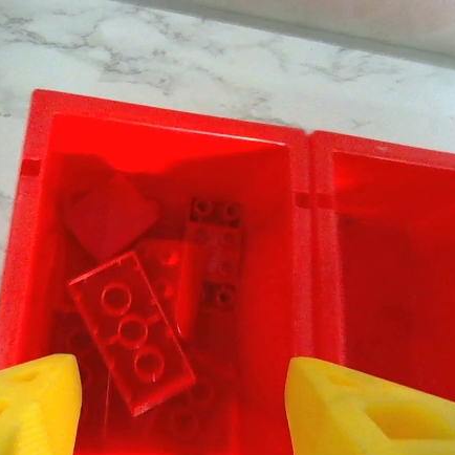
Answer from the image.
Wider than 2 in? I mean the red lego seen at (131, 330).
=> No.
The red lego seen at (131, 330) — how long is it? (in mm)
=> 65
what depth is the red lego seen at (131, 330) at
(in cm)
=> 18.1
